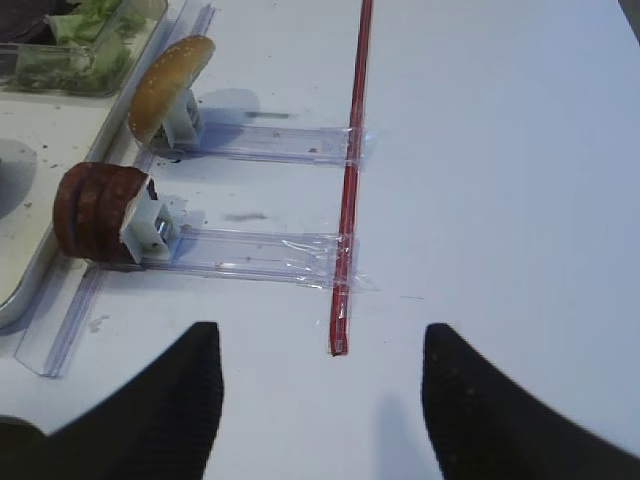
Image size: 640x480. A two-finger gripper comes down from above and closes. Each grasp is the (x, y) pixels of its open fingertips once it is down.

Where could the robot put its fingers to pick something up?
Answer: [[42, 254], [176, 190]]

